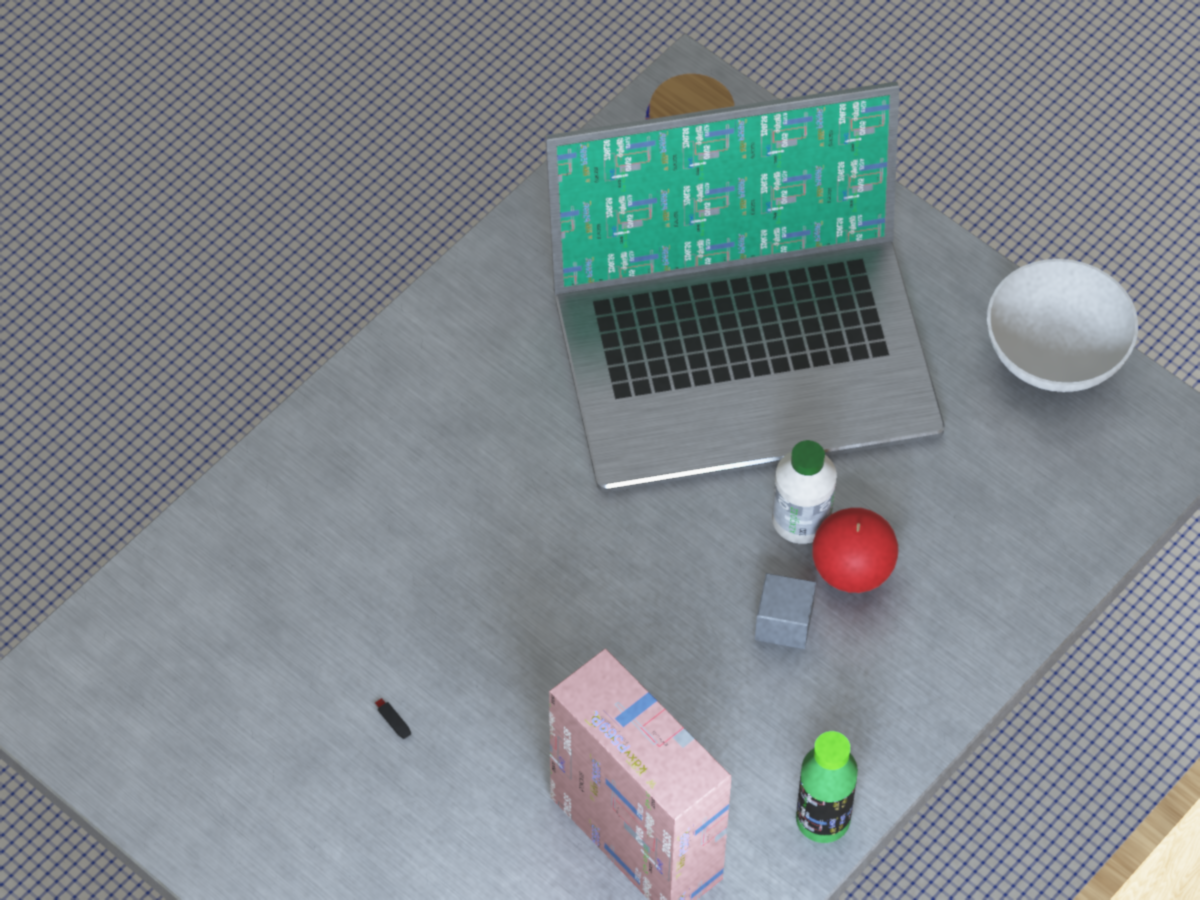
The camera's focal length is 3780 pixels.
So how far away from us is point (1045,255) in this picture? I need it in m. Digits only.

4.76

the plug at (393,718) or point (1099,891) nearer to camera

point (1099,891)

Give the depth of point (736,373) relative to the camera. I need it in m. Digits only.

3.55

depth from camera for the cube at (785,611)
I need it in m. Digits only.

3.38

